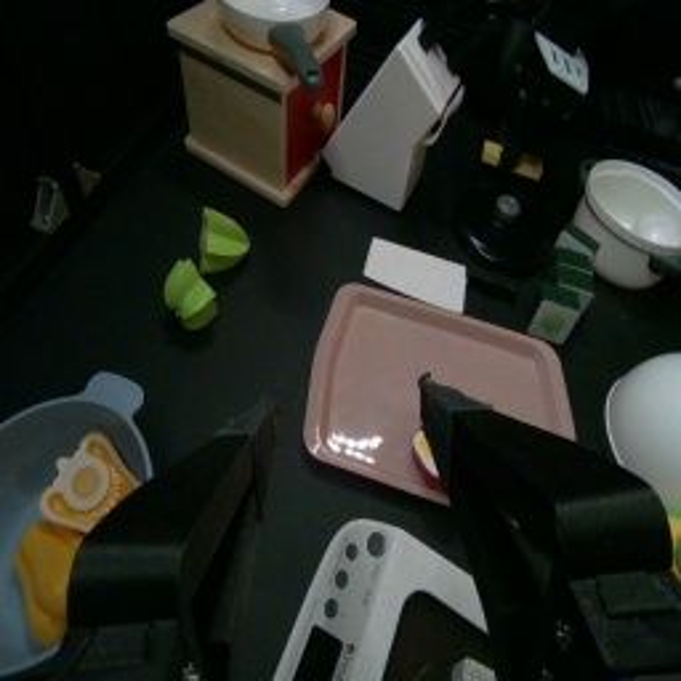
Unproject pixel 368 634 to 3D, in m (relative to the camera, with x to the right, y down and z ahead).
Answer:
(0.015, 0.123, 0.234)

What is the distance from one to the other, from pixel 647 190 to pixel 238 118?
0.52 meters

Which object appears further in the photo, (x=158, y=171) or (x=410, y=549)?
(x=158, y=171)

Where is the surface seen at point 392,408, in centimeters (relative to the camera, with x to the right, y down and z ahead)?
(4.5, 4.3, 37.4)

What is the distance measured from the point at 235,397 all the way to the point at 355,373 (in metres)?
0.11

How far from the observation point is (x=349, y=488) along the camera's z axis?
0.35 meters

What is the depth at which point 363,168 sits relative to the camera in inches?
21.09

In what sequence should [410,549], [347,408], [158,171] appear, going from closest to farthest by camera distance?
[410,549], [347,408], [158,171]

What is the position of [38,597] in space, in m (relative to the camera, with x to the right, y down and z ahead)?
(-0.191, 0.120, 0.259)

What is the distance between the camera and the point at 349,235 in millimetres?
513

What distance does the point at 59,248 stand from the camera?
0.45 metres

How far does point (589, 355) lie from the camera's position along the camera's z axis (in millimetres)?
448

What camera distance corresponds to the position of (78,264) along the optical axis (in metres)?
0.45

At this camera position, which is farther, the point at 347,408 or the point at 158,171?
the point at 158,171

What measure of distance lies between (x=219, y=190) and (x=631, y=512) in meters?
0.53

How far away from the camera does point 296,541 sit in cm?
32.3

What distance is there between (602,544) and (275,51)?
1.574 ft

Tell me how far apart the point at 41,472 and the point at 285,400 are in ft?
0.63

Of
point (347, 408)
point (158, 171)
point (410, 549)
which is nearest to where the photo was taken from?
point (410, 549)

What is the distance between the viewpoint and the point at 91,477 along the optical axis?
29.0 centimetres

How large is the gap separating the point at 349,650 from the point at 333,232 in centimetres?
36.5

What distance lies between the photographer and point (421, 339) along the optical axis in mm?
416

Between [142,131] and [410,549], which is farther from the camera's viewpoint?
[142,131]
